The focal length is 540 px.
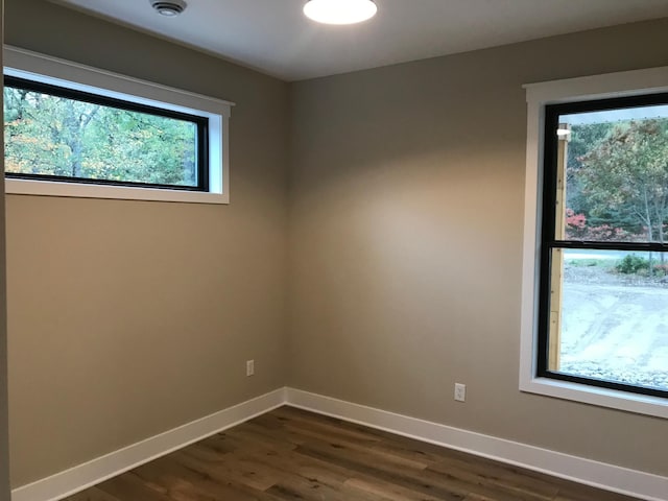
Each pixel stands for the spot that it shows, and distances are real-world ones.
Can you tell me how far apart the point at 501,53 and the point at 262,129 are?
1662 millimetres

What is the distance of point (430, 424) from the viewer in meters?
3.47

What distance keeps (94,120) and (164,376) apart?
1522 millimetres

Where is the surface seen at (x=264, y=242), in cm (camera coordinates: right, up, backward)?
(-50, 6, -390)

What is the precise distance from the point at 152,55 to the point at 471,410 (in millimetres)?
2820

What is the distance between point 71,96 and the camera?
278cm

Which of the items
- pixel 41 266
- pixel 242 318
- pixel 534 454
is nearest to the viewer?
pixel 41 266

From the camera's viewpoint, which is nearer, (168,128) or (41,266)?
(41,266)

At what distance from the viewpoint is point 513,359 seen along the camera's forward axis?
3160 mm

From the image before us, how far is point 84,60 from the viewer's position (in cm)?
273

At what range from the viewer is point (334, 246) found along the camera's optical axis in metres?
3.88

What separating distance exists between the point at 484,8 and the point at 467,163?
94 cm

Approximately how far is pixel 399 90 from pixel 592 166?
1.28 m

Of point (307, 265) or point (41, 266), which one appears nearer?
point (41, 266)

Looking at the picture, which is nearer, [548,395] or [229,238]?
[548,395]

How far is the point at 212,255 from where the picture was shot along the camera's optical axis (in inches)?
138

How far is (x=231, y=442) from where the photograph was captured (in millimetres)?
3424

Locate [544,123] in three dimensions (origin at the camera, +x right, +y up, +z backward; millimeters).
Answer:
(1190, 718, -3049)

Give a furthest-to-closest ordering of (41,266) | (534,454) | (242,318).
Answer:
1. (242,318)
2. (534,454)
3. (41,266)

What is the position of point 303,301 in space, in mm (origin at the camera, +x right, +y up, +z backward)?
(-232, -381, -4051)

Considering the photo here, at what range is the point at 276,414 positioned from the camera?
12.8ft

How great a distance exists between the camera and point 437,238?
3.40 metres

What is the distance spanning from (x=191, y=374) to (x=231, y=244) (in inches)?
34.5
